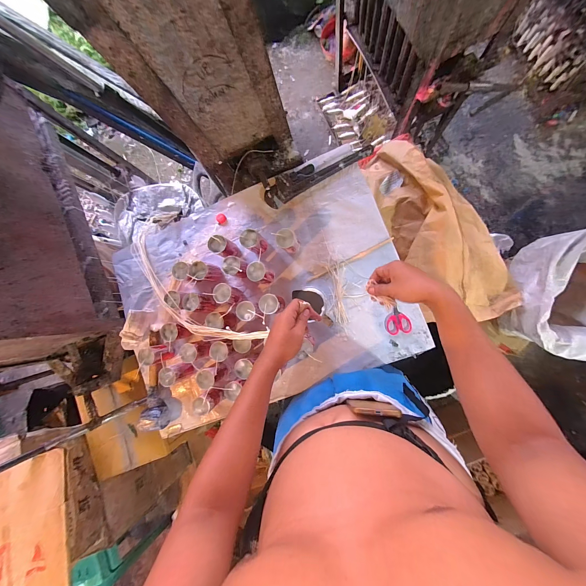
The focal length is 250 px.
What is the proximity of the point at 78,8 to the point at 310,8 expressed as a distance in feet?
5.628

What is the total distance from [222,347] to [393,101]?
3.619 feet

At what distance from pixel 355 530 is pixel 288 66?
6.444 feet

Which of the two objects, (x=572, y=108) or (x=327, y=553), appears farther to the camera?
(x=572, y=108)

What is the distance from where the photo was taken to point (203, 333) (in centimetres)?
66.6

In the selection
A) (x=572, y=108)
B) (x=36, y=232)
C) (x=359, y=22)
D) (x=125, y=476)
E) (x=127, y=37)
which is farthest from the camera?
(x=572, y=108)

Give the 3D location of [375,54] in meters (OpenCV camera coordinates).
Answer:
(0.318, -0.917, 0.971)

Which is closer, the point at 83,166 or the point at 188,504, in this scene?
the point at 188,504

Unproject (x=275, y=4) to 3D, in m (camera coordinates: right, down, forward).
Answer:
(-0.104, -1.741, 1.521)

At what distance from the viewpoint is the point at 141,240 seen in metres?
0.805

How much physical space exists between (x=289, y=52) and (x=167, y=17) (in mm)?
1440

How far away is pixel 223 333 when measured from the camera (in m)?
0.653

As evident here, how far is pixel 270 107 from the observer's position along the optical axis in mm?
610

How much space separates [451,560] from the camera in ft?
0.608

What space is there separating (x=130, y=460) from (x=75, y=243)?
69.7 centimetres

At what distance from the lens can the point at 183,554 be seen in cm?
28.0

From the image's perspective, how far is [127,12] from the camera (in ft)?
1.202

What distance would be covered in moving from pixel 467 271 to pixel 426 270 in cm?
10.0

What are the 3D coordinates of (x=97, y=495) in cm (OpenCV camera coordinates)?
(-59.4, 61.4, 77.0)

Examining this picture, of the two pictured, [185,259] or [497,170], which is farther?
[497,170]

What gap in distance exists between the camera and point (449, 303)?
40.4 cm

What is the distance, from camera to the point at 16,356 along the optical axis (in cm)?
62.3

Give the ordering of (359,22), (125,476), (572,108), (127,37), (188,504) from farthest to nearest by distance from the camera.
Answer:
(572,108) → (359,22) → (125,476) → (127,37) → (188,504)
